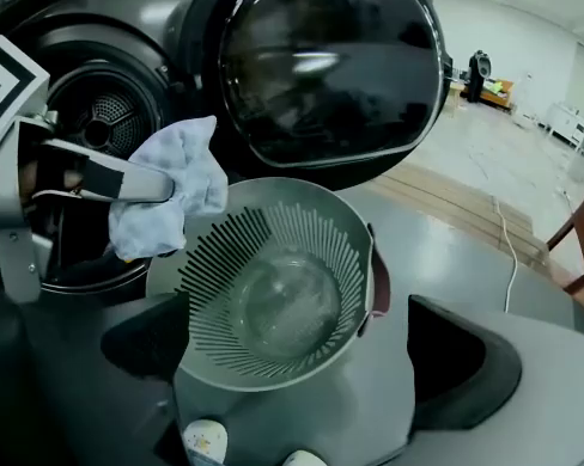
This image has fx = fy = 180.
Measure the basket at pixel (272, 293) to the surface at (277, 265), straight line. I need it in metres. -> Close to 0.083 m.
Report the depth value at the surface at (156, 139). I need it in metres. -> It's about 0.123 m away.
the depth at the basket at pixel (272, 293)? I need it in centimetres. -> The basket at pixel (272, 293) sits about 51.4 cm away.
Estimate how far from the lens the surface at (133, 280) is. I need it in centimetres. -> Its depth is about 31.5 cm.
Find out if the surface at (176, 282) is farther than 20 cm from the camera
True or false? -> true
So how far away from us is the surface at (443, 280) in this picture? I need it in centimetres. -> Looks like 43.0 cm.
